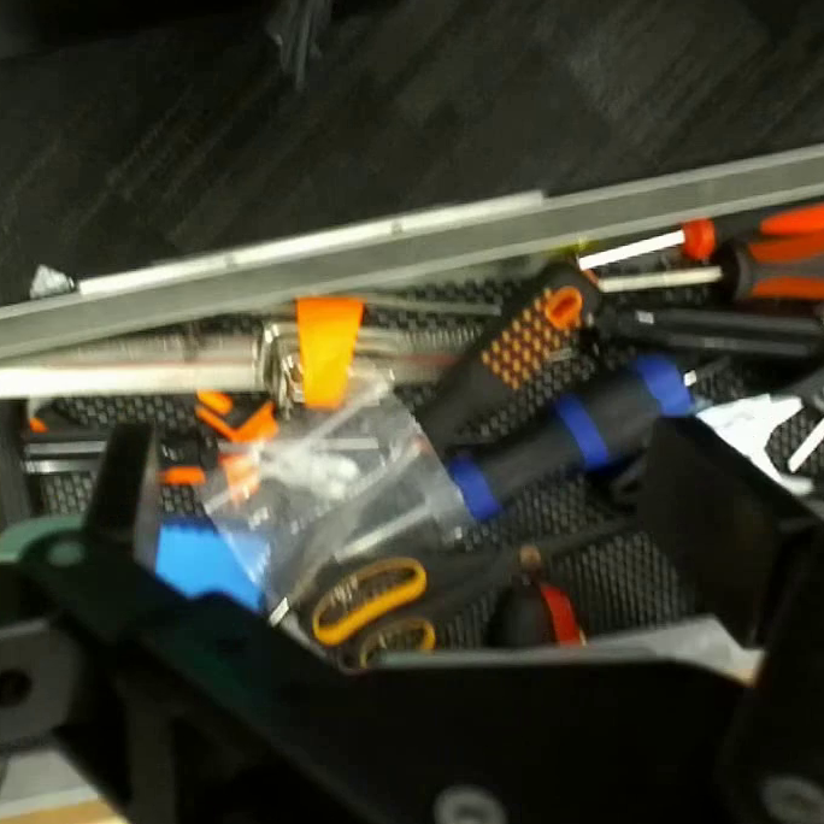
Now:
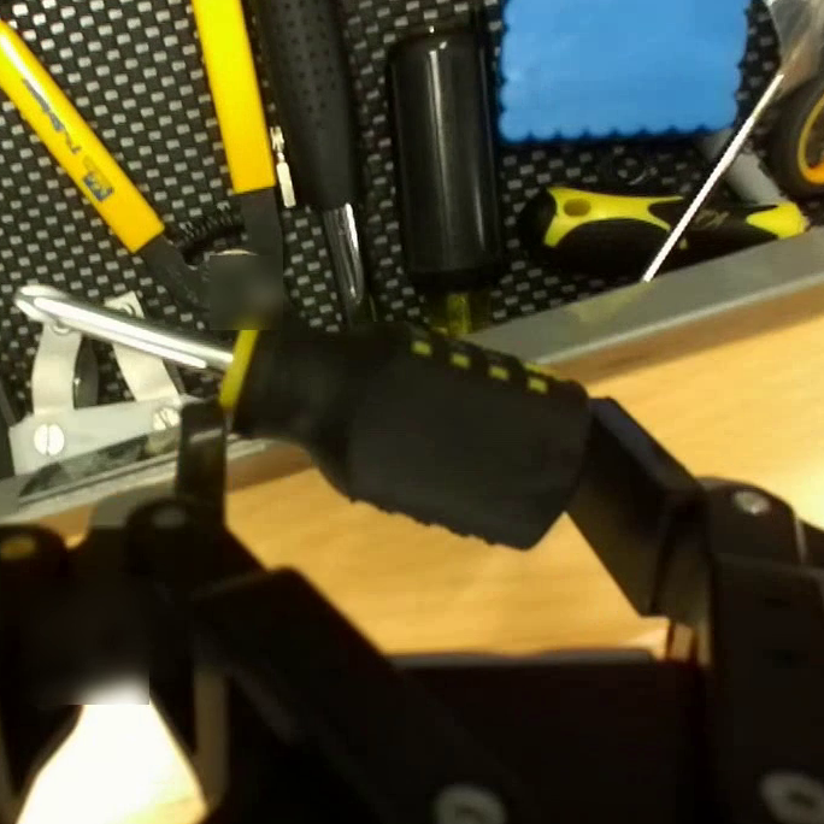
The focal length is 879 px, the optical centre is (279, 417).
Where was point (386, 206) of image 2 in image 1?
hidden
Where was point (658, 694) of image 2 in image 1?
on the gripper
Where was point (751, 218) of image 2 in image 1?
hidden
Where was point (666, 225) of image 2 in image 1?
hidden
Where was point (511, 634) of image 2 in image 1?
out of view
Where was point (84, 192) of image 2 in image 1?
out of view
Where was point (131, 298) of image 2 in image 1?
out of view
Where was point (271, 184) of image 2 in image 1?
out of view
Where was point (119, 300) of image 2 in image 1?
out of view
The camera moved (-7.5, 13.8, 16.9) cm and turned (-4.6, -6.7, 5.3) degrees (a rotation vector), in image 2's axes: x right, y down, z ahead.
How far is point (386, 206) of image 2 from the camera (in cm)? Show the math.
Match in image 1: hidden, so can't triangulate
Estimated depth ≈ 28.0 cm
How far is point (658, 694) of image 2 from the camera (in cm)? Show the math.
Match in image 1: it moves with the camera, so can't triangulate
Estimated depth ≈ 9.0 cm
